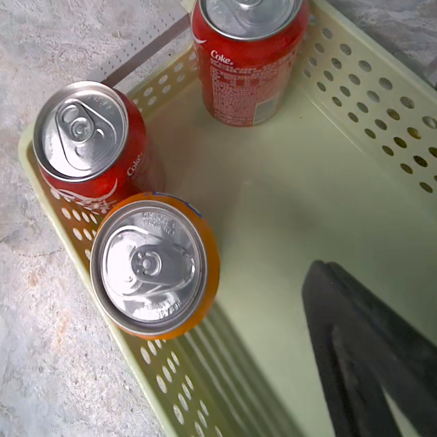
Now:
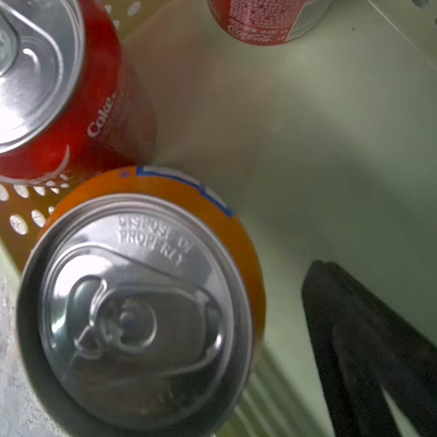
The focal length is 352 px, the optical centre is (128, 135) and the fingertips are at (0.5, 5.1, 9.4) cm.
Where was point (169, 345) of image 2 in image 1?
[168, 273]
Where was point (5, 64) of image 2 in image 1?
[87, 136]
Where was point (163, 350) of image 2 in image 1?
[165, 276]
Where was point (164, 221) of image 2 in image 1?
[166, 215]
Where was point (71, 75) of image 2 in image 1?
[120, 143]
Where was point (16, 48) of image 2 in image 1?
[93, 128]
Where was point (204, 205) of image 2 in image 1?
[187, 210]
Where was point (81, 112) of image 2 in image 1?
[124, 162]
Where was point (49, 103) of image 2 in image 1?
[108, 157]
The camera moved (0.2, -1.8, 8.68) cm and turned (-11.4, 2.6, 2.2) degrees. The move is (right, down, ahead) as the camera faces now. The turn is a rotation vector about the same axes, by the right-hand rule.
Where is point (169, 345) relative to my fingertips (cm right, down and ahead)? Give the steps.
Same point in image 1: (168, 273)
Lens distortion: small
With the camera's turn undone = (168, 273) rotated by (11.4, -2.6, -2.2) degrees = (154, 196)
Disparity in y = 196 - 345 = -149 px
Pixels from centre = 196 - 135 = 61 px
Depth = (focal length · move down - pixels from centre · move ahead) / disparity = (352 · (-1.8) - 61 · 8.68) / (-149) = (-633.6 - 529.48) / (-149) = -1163.08 / (-149) = 7.8 cm
Right of the camera ≈ 0.9 cm
Down from the camera ≈ 4.3 cm
Offset = (right, down, depth) - fingertips = (0.9, 4.3, 7.8) - (0.5, 5.1, 9.4) = (0.4, -0.8, -1.6) cm
Between the fingers? maybe
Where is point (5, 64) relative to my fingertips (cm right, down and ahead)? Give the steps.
Same point in image 1: (87, 136)
Lens distortion: small
With the camera's turn undone = (87, 136) rotated by (11.4, -2.6, -2.2) degrees = (68, 67)
Disparity in x = 68 - 5 = 63 px
Pixels from centre = 68 - 128 = -60 px
Depth = (focal length · move right - pixels from centre · move ahead) / disparity = (352 · 0.2 - (-60) · 8.68) / 63 = (70.4 - (-520.8)) / 63 = 591.2 / 63 = 9.4 cm
Right of the camera = (x - centre x) · depth / focal length = (5 - 128) · 9.4 / 352 = -3.3 cm
Down from the camera = (y - centre y) · depth / focal length = (64 - 135) · 9.4 / 352 = -1.9 cm
Offset = (right, down, depth) - fingertips = (-3.3, -1.9, 9.4) - (0.5, 5.1, 9.4) = (-3.8, -7.0, 0.0) cm
Between the fingers? no
